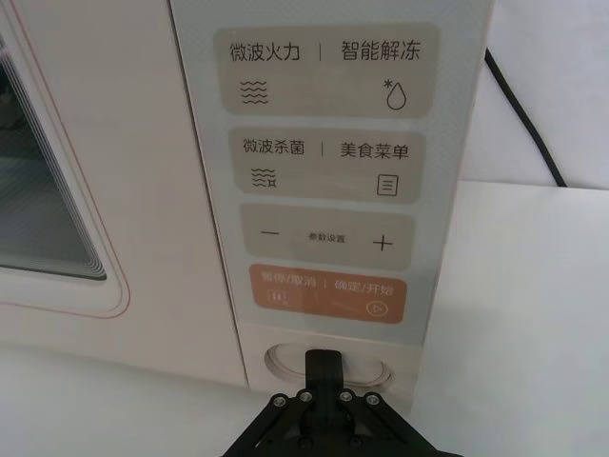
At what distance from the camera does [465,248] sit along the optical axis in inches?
12.07

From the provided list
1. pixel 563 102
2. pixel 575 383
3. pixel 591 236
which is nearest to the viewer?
pixel 575 383

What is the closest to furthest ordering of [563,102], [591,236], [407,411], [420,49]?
[420,49] < [407,411] < [591,236] < [563,102]

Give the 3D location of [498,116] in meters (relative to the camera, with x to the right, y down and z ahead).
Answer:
(0.190, -0.112, 0.365)

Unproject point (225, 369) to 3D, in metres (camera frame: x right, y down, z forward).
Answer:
(-0.039, 0.069, 0.185)

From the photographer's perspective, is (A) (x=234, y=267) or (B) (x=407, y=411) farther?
(B) (x=407, y=411)

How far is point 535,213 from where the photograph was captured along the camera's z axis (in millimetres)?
344

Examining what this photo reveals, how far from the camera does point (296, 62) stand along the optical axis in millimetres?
98

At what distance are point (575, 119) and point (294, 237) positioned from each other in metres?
0.353

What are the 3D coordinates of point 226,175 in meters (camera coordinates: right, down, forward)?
(-0.025, -0.018, 0.122)

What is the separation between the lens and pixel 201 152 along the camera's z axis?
0.119m

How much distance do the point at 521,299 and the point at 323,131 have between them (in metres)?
0.224

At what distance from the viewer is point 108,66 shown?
0.361 ft

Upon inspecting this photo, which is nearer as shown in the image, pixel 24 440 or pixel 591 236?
pixel 24 440

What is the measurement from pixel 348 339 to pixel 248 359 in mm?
51

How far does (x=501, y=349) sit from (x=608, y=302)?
0.095 metres

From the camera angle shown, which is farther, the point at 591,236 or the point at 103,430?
the point at 591,236

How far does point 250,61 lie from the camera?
0.328 feet

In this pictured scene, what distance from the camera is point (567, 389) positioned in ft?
0.666

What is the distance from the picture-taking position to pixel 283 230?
0.129 meters

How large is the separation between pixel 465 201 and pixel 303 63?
12.34 inches

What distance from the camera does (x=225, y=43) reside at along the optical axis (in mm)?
99

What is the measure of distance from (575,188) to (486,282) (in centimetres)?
20.0
